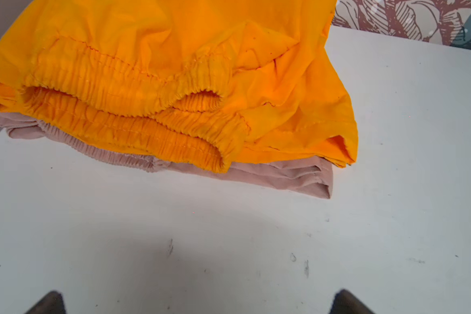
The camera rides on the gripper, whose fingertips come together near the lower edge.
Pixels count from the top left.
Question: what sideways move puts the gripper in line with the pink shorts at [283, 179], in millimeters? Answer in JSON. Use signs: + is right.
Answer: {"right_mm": 76}

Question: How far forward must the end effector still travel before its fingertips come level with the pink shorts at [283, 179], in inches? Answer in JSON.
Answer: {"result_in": 5.2}

